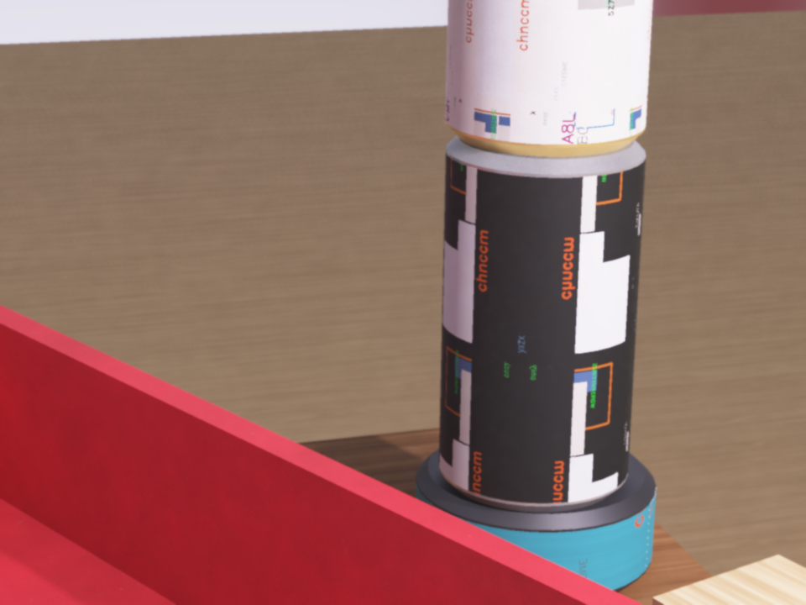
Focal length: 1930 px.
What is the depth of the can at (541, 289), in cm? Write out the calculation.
Physical size: about 12.1 cm
Endpoints: (537, 512), (545, 156)
Size in pixels = sqrt((545 - 537)^2 + (512 - 156)^2) = 356 px
Distance from the camera = focal length * physical size / size in pixels = 1930 * 12.1 / 356 = 65.6 cm
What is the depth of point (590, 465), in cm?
64.3
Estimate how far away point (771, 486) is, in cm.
231.6
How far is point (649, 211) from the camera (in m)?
3.490
